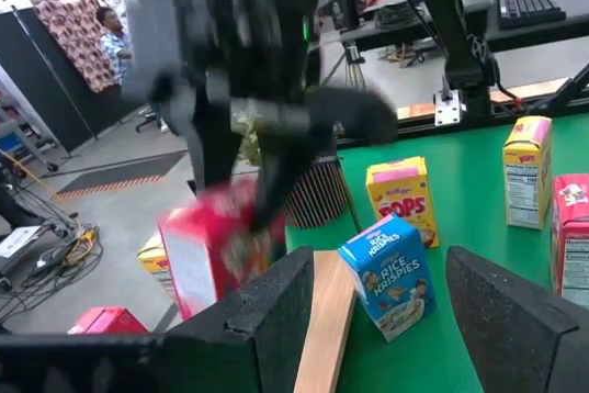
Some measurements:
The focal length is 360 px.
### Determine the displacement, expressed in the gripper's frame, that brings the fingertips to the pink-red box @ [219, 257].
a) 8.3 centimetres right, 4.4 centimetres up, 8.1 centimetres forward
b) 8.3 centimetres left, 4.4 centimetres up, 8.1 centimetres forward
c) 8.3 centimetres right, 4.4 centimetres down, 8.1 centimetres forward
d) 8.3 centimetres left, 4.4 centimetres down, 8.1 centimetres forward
d

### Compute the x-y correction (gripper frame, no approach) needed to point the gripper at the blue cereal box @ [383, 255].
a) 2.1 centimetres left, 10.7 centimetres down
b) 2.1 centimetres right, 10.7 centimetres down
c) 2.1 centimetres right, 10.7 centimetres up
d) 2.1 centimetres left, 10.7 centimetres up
b

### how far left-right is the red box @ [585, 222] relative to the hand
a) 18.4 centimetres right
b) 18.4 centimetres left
a

